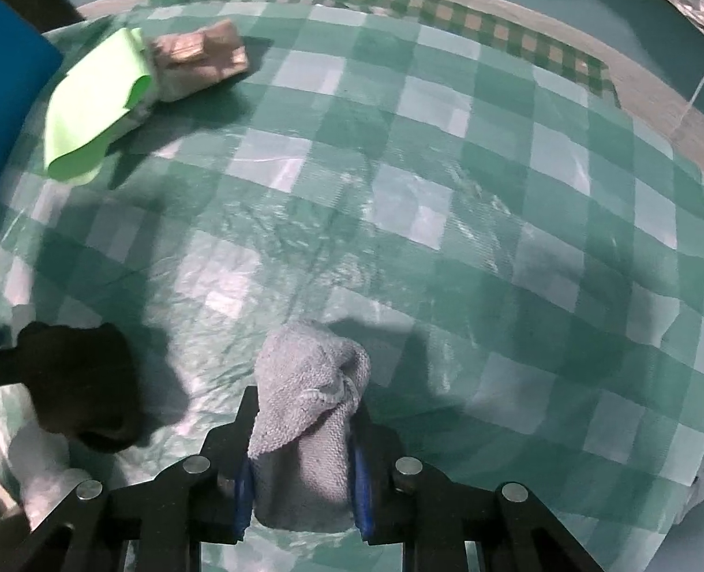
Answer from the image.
Report the depth value at the spot at x=561, y=65. 15.9 cm
Report the depth value at the spot at x=507, y=477. 12.7 cm
Report the depth value at the spot at x=552, y=460. 12.7 cm
Report the depth value at the spot at x=428, y=323. 14.1 cm
Report the depth value at the spot at x=118, y=306. 14.9 cm
Report the depth value at the spot at x=233, y=69. 16.0 cm
What's the range from the camera to the spot at x=265, y=422? 8.4 cm
Any idea how far the spot at x=552, y=460 is from the spot at x=428, y=323? 8.7 cm
